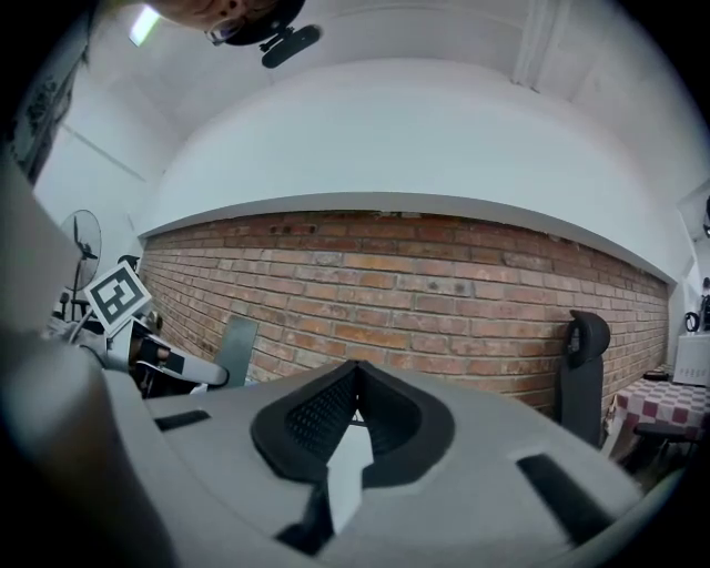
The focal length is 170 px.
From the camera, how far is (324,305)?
545 mm

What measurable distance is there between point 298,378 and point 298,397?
2.0 cm

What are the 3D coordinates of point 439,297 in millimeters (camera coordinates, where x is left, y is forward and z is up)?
(-251, 477, -55)

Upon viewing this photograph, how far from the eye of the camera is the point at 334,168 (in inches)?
19.49

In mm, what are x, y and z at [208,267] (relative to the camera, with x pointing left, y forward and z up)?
(799, 719, 64)

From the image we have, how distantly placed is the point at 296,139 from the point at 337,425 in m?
0.914

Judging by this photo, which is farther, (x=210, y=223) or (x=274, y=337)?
(x=210, y=223)

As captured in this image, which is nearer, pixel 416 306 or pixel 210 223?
pixel 416 306

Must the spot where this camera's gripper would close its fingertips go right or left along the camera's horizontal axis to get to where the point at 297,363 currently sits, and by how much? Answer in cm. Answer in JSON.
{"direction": "left", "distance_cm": 19.5}

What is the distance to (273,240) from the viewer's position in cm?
65.3

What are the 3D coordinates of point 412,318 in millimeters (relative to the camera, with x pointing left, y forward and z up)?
(-164, 480, -117)

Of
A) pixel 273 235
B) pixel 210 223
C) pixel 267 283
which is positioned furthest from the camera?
pixel 210 223

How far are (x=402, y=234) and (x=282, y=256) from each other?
458mm

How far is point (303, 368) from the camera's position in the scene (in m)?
0.507

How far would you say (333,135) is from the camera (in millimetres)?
544

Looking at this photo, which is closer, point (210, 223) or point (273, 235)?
point (273, 235)

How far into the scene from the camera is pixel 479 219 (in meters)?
0.454

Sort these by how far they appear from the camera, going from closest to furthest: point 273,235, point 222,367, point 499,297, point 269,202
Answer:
point 222,367 < point 499,297 < point 269,202 < point 273,235

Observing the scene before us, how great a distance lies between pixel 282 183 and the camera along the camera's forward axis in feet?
1.741

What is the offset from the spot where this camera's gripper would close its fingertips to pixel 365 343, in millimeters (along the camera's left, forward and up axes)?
(-32, 385, -141)

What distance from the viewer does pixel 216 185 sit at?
25.94 inches

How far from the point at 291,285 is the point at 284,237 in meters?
0.208

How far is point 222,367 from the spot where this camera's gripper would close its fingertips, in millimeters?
193

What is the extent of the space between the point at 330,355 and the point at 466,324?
43.2cm

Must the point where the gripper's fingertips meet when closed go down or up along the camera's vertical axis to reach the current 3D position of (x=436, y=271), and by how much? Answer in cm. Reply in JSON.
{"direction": "up", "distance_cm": 8.0}

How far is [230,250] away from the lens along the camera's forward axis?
0.704 m

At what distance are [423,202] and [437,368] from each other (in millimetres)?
493
